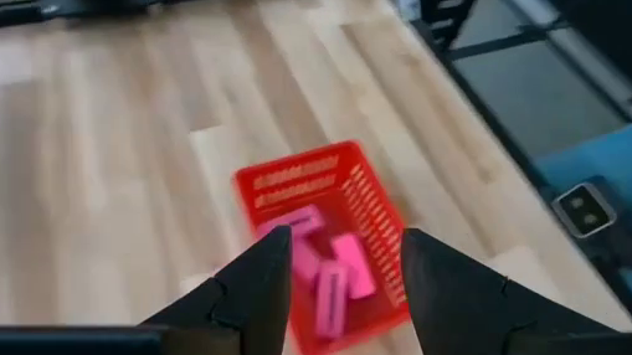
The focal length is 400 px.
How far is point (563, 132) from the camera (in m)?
1.729
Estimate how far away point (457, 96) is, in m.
0.485
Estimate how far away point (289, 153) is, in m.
0.408
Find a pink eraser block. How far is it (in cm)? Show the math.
Position in the image: (349, 252)
Edge pixels: (343, 235), (365, 295)
Apparent span = √((365 − 343)² + (295 − 235)²) = 64 px
Real span ≈ 5.4 cm
Depth = focal length × real span / apparent span = 400 × 5.4 / 64 = 33.8 cm
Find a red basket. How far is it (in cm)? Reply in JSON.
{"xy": [324, 178], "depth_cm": 36.9}
